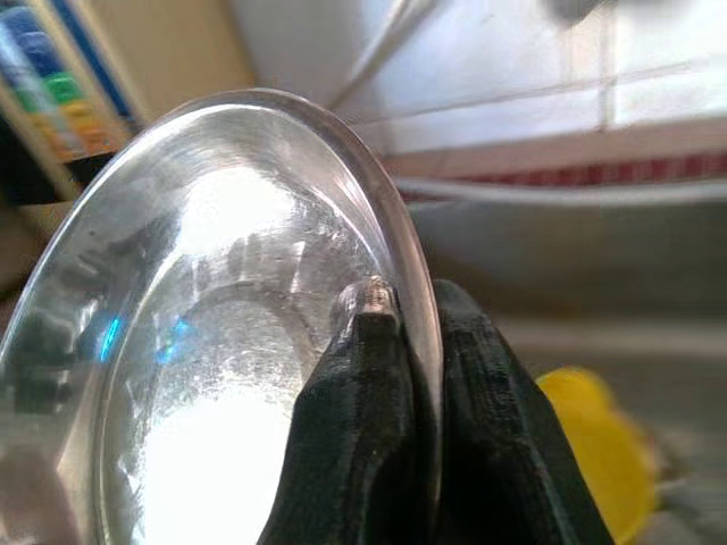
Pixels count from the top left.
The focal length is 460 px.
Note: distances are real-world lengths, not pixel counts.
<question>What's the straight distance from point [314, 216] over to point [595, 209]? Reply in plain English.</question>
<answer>They're about 25 cm apart.</answer>
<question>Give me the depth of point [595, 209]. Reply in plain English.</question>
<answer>The camera is 31 cm from point [595, 209].</answer>
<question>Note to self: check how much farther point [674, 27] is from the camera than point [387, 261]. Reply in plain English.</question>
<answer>By about 24 cm.</answer>
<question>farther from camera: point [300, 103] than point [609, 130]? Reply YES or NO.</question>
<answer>NO</answer>
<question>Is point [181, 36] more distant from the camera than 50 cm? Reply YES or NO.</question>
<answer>NO</answer>
